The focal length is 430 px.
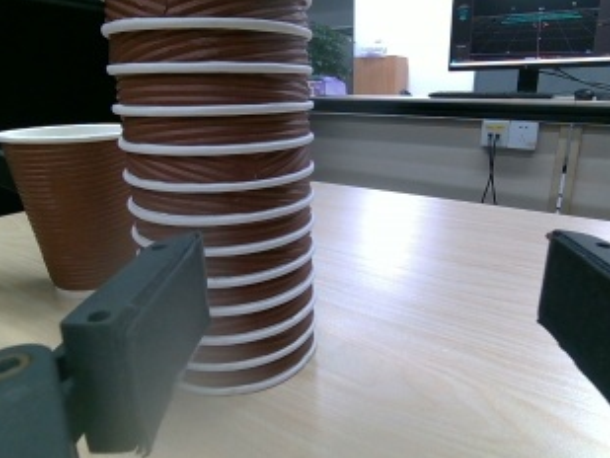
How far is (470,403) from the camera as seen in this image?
18.8cm

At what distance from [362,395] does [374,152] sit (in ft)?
4.92

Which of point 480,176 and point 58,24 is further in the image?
point 480,176

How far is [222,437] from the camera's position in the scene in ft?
0.58

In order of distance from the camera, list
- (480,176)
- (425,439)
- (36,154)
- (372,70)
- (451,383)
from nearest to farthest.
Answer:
1. (425,439)
2. (451,383)
3. (36,154)
4. (480,176)
5. (372,70)

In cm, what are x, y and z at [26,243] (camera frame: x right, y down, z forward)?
(-25.6, 1.4, 41.5)

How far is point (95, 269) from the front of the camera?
296 mm

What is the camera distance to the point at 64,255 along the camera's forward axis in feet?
0.95

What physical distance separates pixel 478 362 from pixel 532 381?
0.087ft

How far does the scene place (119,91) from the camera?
18.0 centimetres

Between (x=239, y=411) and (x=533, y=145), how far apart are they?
137.9 cm

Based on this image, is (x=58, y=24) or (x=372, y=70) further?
(x=372, y=70)

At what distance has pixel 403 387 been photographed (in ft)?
0.66

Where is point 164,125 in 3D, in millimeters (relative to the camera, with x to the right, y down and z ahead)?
(-53, -39, 167)

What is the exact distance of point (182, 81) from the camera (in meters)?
0.16

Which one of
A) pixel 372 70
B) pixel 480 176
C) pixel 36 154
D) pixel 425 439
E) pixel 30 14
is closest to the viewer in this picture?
pixel 425 439

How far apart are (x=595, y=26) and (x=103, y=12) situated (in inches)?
63.20

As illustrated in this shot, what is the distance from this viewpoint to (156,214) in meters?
0.18

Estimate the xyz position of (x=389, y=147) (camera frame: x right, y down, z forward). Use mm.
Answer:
(321, -307, 1588)

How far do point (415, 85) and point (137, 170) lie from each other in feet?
14.79

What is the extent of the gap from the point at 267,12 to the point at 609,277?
144 mm

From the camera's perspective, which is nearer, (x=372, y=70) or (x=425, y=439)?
(x=425, y=439)

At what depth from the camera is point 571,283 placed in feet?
0.28
